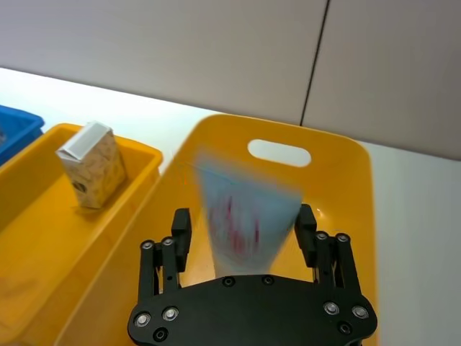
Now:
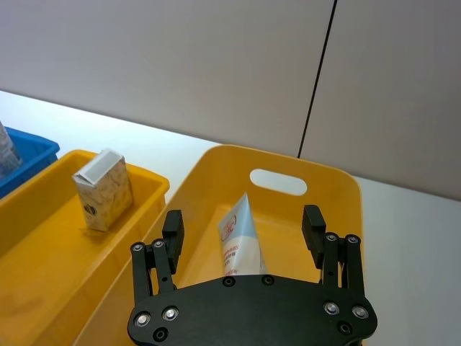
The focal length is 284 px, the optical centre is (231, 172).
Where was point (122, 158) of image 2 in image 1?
[109, 130]
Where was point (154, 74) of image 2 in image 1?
[142, 38]
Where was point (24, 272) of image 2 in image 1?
[15, 252]
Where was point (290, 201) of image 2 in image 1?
[293, 172]
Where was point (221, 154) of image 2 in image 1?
[216, 124]
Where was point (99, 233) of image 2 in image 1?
[91, 211]
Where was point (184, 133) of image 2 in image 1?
[178, 103]
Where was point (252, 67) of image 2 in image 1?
[249, 26]
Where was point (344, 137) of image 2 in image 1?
[349, 102]
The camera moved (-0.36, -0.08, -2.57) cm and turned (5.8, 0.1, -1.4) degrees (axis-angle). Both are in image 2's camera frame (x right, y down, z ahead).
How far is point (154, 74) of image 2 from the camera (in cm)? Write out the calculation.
Match in image 1: (142, 38)
Lens distortion: small
Without the rotation = (142, 38) rotated by (-5.8, -0.1, 1.4) degrees = (148, 70)
Shift in x = 148 − 154 = -6 px, too small to triangulate
Depth by eye ≈ 54.7 cm
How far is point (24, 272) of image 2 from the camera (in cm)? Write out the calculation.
Match in image 1: (15, 252)
Lens distortion: small
Without the rotation = (15, 252) rotated by (-5.8, -0.1, 1.4) degrees = (5, 279)
Shift in x = 5 − 24 = -19 px
Pixels from centre = 5 − 231 = -226 px
Depth = (focal length × move right − pixels from centre × move ahead) ÷ shift = (284 × (-0.36) − (-226) × (-2.57)) ÷ (-19) = (-102.24 − 580.82) ÷ (-19) = -683.06 ÷ (-19) = 36.0 cm
